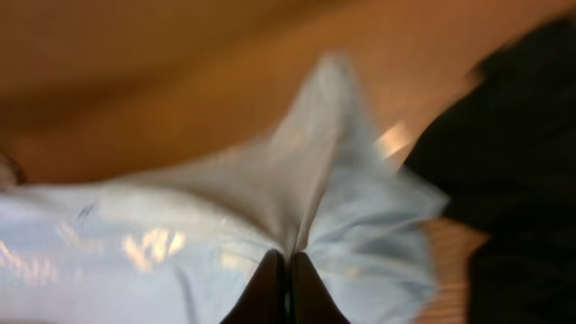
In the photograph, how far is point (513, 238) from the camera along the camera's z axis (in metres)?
0.29

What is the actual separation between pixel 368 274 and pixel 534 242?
0.16m

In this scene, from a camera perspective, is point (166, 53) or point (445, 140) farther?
point (166, 53)

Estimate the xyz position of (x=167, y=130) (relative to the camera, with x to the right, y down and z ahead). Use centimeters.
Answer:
(-18.2, -4.6, 45.2)

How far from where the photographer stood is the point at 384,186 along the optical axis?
0.34m

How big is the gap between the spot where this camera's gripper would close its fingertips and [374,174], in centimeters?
27.4

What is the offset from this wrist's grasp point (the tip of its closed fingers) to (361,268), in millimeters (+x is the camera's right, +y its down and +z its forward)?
(87, 88, 237)

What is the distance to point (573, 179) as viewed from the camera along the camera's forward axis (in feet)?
0.88

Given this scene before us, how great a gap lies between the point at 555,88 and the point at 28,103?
0.69 metres

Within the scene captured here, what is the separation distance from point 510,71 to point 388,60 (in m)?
0.12

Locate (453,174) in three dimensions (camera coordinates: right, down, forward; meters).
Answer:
(0.182, 0.015, 0.315)

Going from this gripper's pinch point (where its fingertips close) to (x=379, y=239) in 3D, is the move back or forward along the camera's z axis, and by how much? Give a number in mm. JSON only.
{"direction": "forward", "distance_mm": 237}

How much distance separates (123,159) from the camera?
0.48m

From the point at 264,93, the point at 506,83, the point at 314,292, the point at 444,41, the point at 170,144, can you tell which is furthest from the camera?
the point at 170,144

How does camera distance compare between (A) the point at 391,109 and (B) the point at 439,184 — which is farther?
(A) the point at 391,109

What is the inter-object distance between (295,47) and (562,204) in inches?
13.15

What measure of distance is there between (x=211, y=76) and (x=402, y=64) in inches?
10.37

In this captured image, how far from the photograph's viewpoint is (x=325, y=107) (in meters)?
0.37

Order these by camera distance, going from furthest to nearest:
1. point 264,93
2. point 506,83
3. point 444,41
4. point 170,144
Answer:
1. point 170,144
2. point 264,93
3. point 444,41
4. point 506,83

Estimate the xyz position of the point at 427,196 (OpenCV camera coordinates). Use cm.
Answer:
(15.9, 4.0, 32.7)

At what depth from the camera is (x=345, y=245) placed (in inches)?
13.16

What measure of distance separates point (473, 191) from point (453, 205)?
0.083 ft

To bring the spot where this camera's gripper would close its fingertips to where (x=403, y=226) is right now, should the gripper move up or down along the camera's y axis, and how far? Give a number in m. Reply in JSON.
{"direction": "down", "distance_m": 0.040}

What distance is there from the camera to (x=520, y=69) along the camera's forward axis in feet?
0.96

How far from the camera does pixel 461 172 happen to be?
311 mm

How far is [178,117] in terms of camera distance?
44.7cm

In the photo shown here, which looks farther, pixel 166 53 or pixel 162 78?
pixel 162 78
